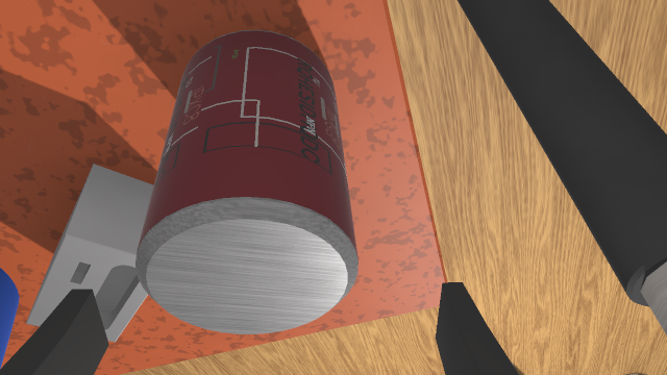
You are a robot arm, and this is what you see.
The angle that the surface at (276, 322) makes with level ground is 0 deg.
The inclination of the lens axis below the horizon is 45 deg.
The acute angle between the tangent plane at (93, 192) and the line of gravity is 0 deg.
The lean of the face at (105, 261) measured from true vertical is 90 deg.
